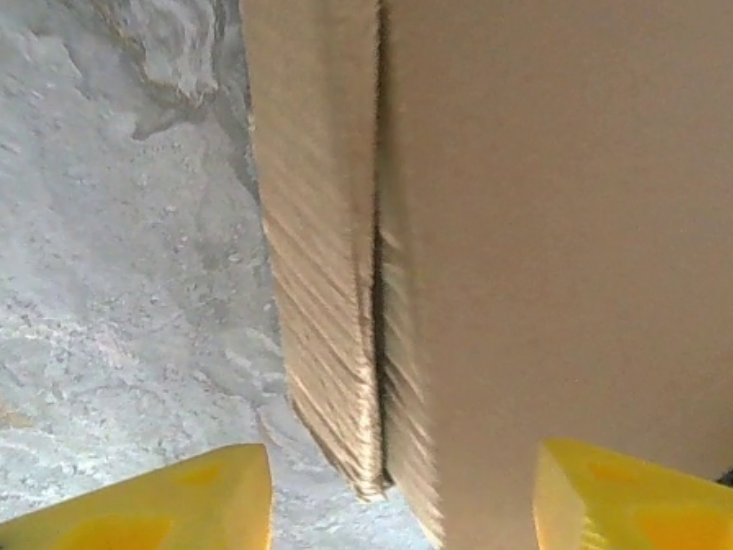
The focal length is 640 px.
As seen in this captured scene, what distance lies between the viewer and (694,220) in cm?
19.0

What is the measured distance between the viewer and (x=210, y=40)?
15.0 cm

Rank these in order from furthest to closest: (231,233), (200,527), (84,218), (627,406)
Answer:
(627,406), (231,233), (84,218), (200,527)

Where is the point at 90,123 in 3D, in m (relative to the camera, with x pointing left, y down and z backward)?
(0.063, -0.035, -0.146)

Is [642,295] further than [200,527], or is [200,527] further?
[642,295]

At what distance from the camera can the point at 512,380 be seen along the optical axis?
170 mm

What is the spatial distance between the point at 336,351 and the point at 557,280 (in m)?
0.061

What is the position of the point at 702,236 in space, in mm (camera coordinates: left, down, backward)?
(-105, -12, -195)

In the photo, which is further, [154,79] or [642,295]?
[642,295]

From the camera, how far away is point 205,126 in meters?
0.162

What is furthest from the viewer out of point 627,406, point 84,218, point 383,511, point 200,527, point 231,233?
point 383,511

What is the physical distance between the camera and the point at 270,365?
224mm

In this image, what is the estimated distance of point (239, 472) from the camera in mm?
82

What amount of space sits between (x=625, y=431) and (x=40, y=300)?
17.8 cm

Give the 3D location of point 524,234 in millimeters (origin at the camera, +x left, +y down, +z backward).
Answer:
(-38, -10, -154)

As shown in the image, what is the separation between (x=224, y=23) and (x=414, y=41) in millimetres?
55

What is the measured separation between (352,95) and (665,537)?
0.291 ft

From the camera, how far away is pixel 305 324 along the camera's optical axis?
19.0 cm

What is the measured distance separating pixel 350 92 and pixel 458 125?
2.5 centimetres

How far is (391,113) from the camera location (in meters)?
0.124

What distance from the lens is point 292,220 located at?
0.169m

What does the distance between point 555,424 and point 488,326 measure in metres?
0.049

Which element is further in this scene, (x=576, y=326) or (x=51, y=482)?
(x=51, y=482)
